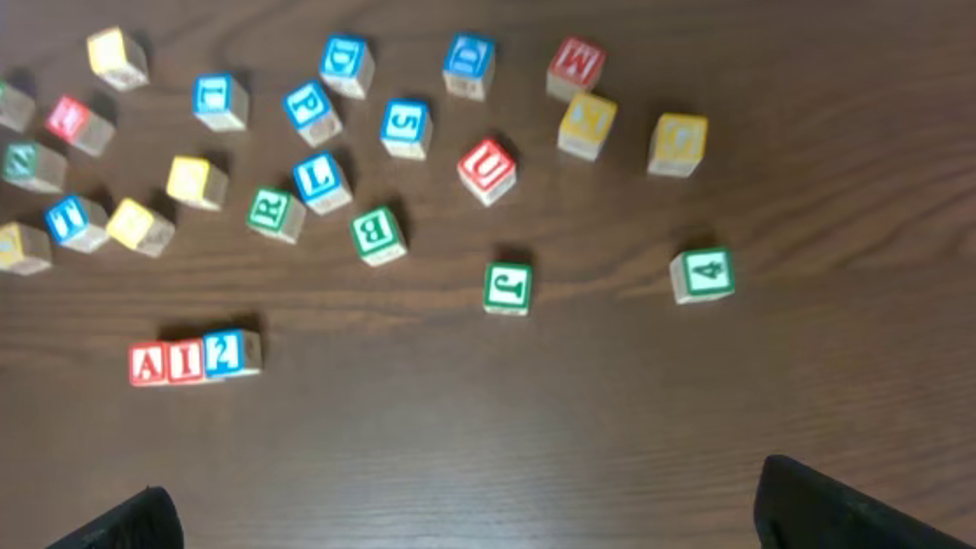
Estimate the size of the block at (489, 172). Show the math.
Actual span ≈ 3.7 cm
Opposite edges: (469, 152), (506, 190)
Apparent span = √((506 − 469)² + (190 − 152)²) = 53 px
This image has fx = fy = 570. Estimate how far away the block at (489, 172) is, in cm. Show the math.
Distance from the camera = focal length × actual span ÷ apparent span = 570 × 3.7 ÷ 53 = 39.8 cm
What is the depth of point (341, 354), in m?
0.42
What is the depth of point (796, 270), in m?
0.39
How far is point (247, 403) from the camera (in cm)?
43.0
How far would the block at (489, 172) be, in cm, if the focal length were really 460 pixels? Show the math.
Distance from the camera = focal length × actual span ÷ apparent span = 460 × 3.7 ÷ 53 = 32.1 cm
